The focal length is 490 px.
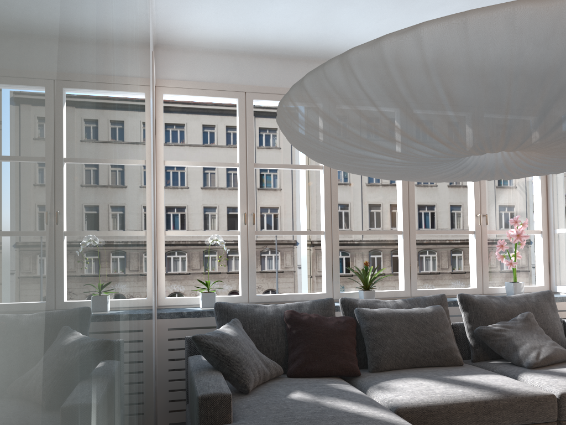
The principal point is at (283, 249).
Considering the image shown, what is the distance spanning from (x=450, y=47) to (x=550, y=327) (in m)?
3.15

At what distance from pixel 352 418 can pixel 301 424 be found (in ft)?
0.79

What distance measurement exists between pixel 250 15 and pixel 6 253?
3.41 m

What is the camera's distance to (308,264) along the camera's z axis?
55.1 metres

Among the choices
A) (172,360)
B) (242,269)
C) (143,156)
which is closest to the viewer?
(143,156)

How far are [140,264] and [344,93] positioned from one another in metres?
0.78

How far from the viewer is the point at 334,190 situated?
3.98 m

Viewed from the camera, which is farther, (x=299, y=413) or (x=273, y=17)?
(x=273, y=17)

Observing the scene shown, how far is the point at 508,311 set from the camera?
3.54 meters

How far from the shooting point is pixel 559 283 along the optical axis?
15385 mm

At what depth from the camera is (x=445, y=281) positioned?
50.4 metres

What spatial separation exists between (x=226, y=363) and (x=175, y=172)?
59529 mm

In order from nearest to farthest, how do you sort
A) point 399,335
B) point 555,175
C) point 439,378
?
point 439,378, point 399,335, point 555,175

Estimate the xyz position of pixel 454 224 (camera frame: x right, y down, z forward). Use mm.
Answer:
(17704, -2574, 50586)

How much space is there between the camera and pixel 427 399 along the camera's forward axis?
2517 millimetres

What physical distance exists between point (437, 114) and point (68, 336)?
106 centimetres

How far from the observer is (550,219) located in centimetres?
442

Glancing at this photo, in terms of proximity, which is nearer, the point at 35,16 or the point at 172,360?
the point at 35,16

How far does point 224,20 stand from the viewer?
334 centimetres

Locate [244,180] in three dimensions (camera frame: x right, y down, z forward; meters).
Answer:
(-0.30, -0.53, 3.81)

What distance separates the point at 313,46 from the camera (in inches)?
148

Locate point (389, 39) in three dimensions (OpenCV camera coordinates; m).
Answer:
(0.24, -0.47, 1.09)

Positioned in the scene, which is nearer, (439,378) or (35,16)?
(35,16)
